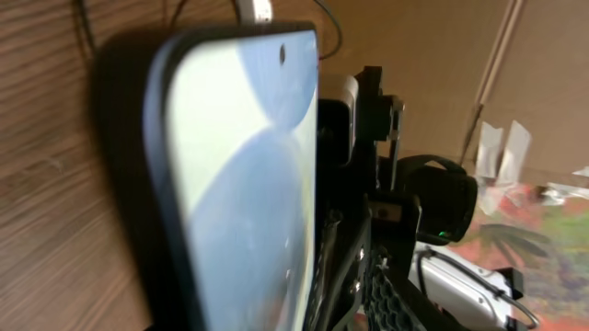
please estimate depth for pixel (323, 85)
Seen from the camera, pixel (323, 85) lies at a depth of 14 cm.
What's the camera's distance to pixel (19, 315)?
From the viewpoint of this photo, pixel (19, 315) is 24 cm away.
what depth is pixel (358, 52) at
The estimated depth of pixel (358, 52) from the camera is 83 cm.
How far back from the lens is pixel (560, 28)?
From where the picture was taken, pixel (560, 28) is about 64 cm away.
